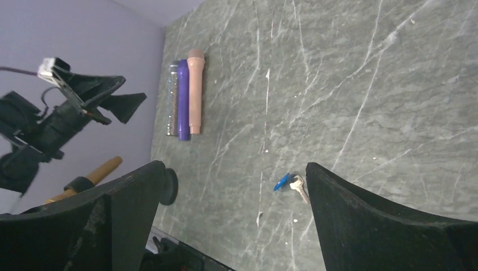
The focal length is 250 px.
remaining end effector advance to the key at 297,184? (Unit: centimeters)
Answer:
Looks like 12.9 centimeters.
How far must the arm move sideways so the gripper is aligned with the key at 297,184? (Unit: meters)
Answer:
Approximately 0.102 meters right.
